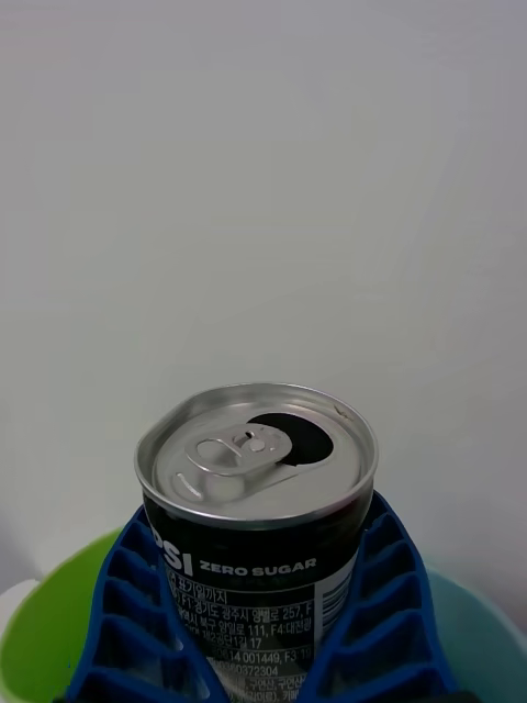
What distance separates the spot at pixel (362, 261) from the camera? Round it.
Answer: About 23cm.
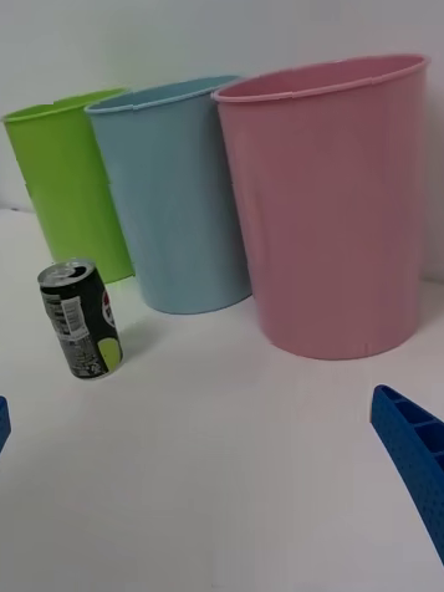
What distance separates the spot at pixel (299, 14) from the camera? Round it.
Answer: About 46cm.
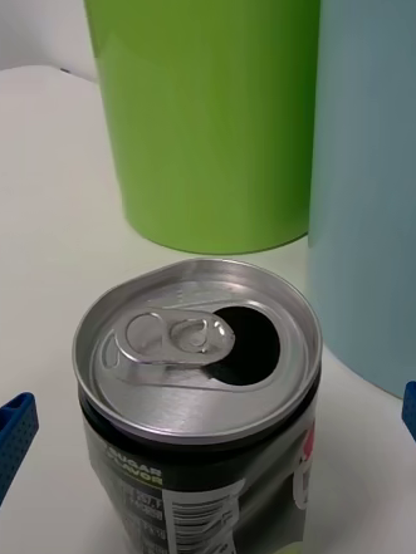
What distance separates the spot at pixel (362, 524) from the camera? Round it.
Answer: About 17cm.
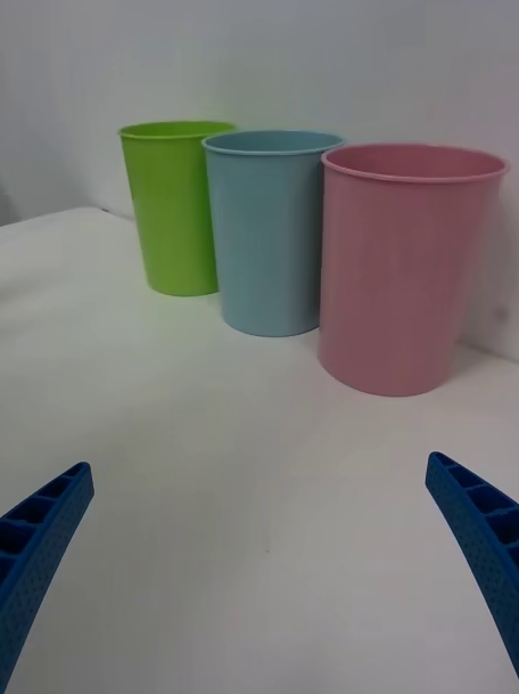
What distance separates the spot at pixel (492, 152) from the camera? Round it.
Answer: About 45cm.
